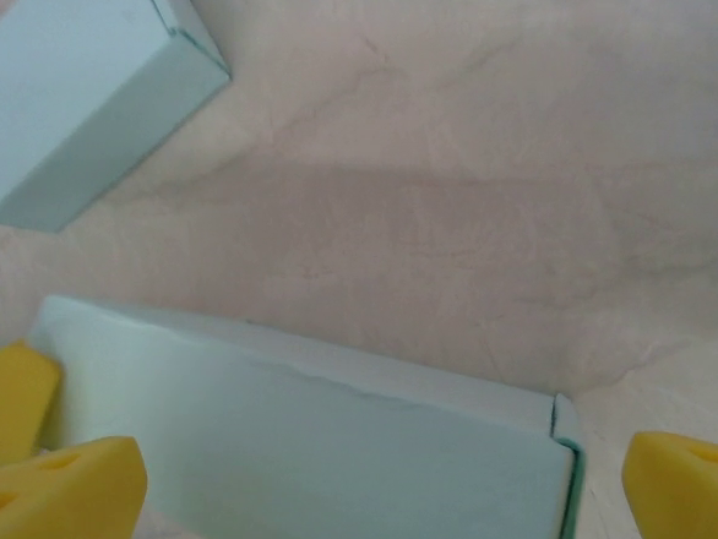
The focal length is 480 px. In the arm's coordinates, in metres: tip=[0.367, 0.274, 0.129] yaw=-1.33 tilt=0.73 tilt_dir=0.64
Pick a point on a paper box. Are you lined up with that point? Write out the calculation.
Paper box: pixel (310, 455)
Where the gripper would land, going straight down: (392, 454)
Error right in the picture ≈ -0.019 m
Error up in the picture ≈ -0.002 m
Picture right, in the arm's axes = (cos(yaw), sin(yaw)) = (cos(-1.33), sin(-1.33)) = (0.238, -0.971)
Picture up, in the arm's axes = (-sin(yaw), cos(yaw)) = (0.971, 0.238)
Move = error right · picture right + error up · picture up = -0.019 · (0.238, -0.971) + (-0.002) · (0.971, 0.238) = (-0.006, 0.018) m
Goal = tip + move = (0.367, 0.274) + (-0.006, 0.018) = (0.361, 0.292) m
Length of the move = √((-0.006)² + 0.018²) = 0.019 m
Lined up (within 0.02 m)? 0.019 < 0.02, so yes
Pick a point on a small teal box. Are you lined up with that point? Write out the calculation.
Small teal box: pixel (101, 67)
Where the gripper would land, going straight down: (392, 454)
Error right in the picture ≈ -0.166 m
Error up in the picture ≈ 0.167 m
Picture right, in the arm's axes = (cos(yaw), sin(yaw)) = (cos(-1.33), sin(-1.33)) = (0.238, -0.971)
Picture up, in the arm's axes = (-sin(yaw), cos(yaw)) = (0.971, 0.238)
Move = error right · picture right + error up · picture up = -0.166 · (0.238, -0.971) + 0.167 · (0.971, 0.238) = (0.123, 0.201) m
Goal = tip + move = (0.367, 0.274) + (0.123, 0.201) = (0.490, 0.475) m
Length of the move = √(0.123² + 0.201²) = 0.236 m
Lined up (within 0.02 m)? 0.236 ≥ 0.02, so no
